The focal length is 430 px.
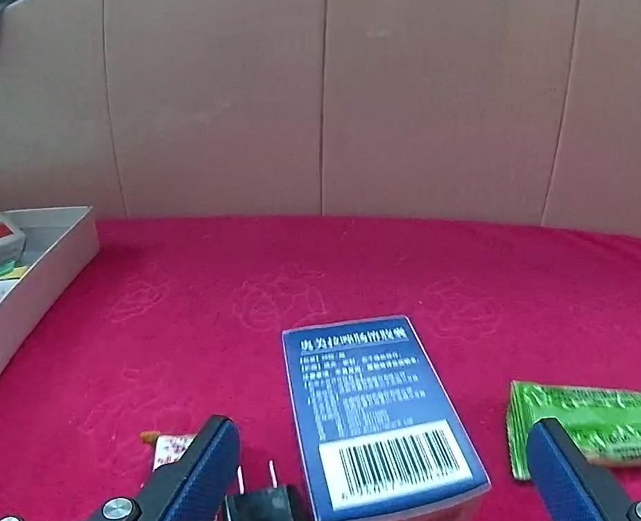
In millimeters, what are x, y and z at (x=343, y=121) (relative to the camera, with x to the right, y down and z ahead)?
(16, -109, 325)

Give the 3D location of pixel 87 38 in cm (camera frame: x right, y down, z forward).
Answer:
(-21.3, -20.3, 30.5)

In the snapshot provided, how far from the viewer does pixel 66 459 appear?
0.16 meters

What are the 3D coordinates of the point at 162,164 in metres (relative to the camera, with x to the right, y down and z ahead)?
(-0.142, -0.088, 0.359)

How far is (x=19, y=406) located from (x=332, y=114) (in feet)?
0.96

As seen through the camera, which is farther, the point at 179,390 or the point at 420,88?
the point at 420,88

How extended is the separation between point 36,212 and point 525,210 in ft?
1.41

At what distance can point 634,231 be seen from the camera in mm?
328

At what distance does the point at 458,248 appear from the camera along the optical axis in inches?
12.17

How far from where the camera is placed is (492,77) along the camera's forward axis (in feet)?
0.95

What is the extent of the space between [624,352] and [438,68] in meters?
0.24

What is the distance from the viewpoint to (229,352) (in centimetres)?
22.0

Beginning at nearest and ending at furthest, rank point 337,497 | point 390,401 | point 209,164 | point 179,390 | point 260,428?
point 337,497 < point 390,401 < point 260,428 < point 179,390 < point 209,164

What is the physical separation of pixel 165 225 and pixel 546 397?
0.32 metres

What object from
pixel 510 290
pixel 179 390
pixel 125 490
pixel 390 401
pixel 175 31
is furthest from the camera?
pixel 175 31

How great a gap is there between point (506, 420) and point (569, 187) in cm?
24.2

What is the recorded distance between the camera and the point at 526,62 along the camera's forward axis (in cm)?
28.0

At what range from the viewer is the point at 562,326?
0.23 m

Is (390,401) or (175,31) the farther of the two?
(175,31)

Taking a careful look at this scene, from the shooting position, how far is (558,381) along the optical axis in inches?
7.40

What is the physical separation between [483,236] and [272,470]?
248mm

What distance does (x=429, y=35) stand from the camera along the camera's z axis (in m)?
0.28

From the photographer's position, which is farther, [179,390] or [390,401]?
[179,390]
